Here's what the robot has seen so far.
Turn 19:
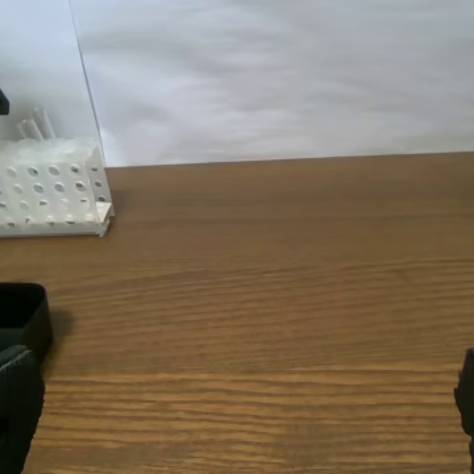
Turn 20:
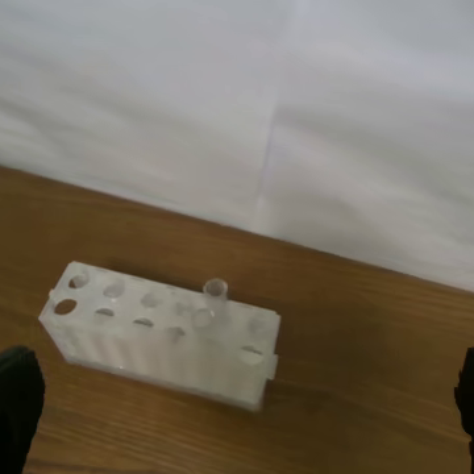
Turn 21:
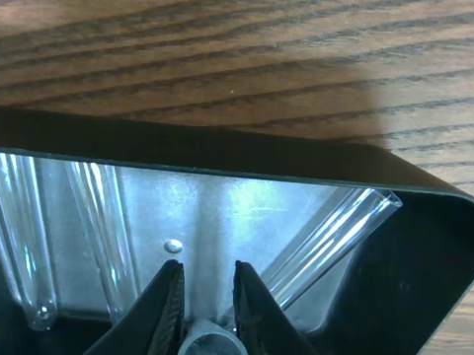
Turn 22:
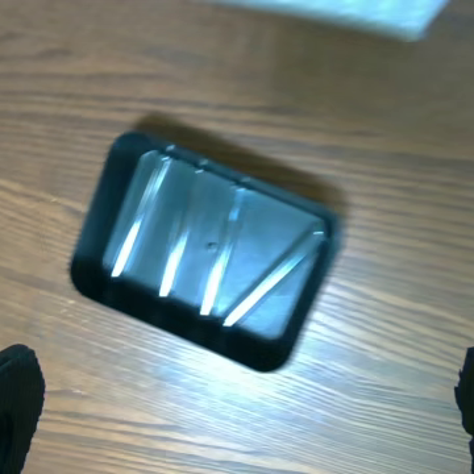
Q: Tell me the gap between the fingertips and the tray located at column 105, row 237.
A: 27.6 centimeters
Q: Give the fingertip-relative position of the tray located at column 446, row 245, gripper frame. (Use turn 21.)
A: 7.4 centimeters right, 0.9 centimeters up, 0.6 centimeters forward
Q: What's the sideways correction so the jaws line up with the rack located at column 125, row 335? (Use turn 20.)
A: 9.6 centimeters left
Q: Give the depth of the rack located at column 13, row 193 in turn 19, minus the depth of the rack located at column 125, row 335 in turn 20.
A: 12.2 centimeters
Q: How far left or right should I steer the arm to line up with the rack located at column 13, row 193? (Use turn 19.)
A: 25.2 centimeters left
